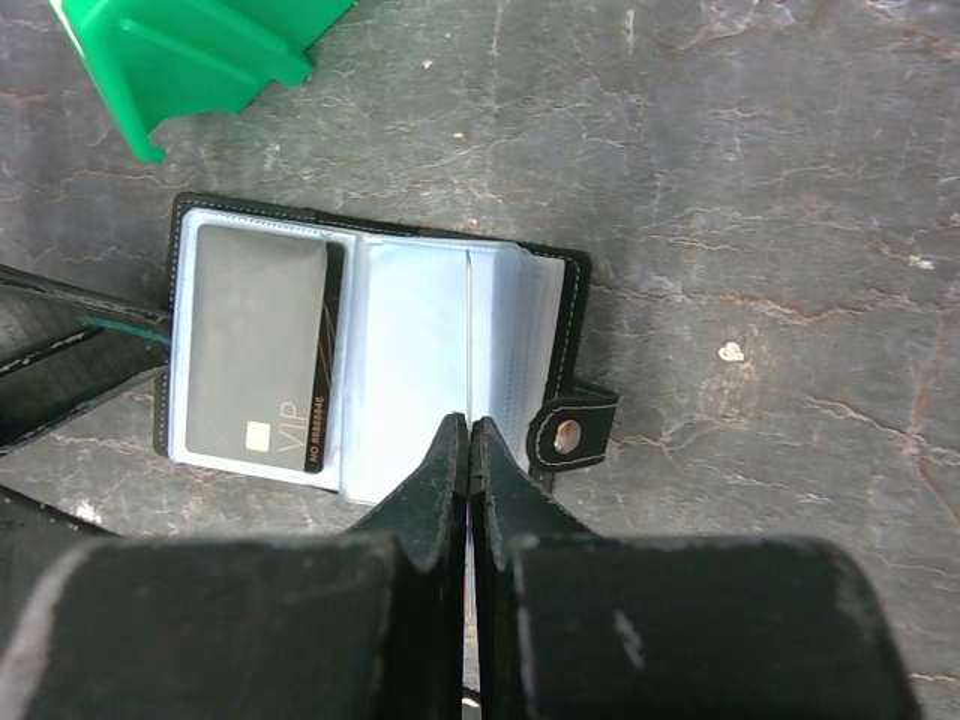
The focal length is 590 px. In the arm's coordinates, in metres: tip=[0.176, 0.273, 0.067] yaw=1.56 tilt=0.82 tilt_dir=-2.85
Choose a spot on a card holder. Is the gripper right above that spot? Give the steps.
Card holder: pixel (461, 323)
Going straight down, the gripper lands at: (512, 400)
Offset right in the image ≈ -0.016 m
Offset up in the image ≈ 0.025 m
Image right, in the arm's axes = (cos(yaw), sin(yaw)) = (cos(1.56), sin(1.56)) = (0.011, 1.000)
Image up, in the arm's axes = (-sin(yaw), cos(yaw)) = (-1.000, 0.011)
Move = offset right × image right + offset up × image up = -0.016 × (0.011, 1.000) + 0.025 × (-1.000, 0.011) = (-0.025, -0.016) m
New position = tip + move = (0.176, 0.273) + (-0.025, -0.016) = (0.151, 0.257) m
Length of the move = √((-0.025)² + (-0.016)²) = 0.030 m
Lined up (within 0.02 m)? 0.030 ≥ 0.02, so no
